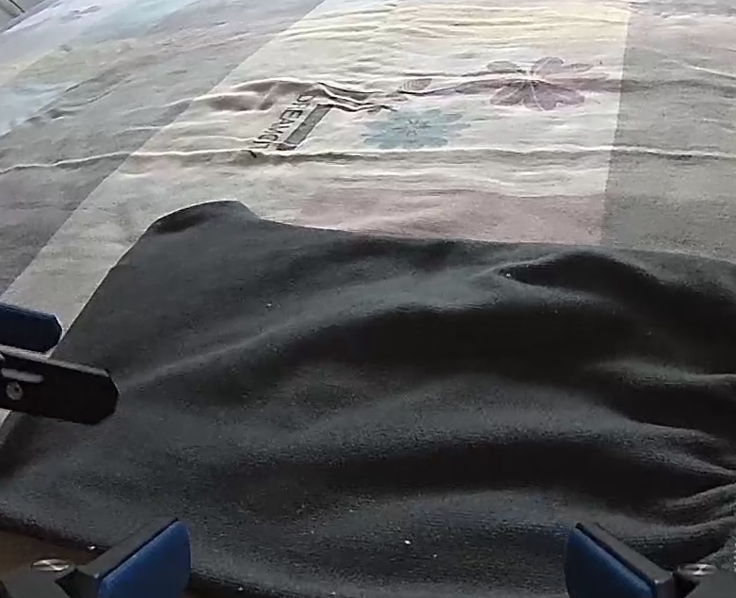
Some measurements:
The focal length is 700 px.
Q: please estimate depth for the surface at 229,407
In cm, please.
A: It's about 26.5 cm away.
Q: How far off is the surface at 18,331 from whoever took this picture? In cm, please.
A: It's roughly 28.8 cm from the lens.
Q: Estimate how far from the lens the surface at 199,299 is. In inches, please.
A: That's 12.7 in.
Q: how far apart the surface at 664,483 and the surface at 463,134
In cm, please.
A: Just about 31.0 cm.
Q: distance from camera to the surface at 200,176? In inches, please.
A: It's 18.5 in away.
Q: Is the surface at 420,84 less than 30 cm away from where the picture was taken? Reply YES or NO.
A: NO
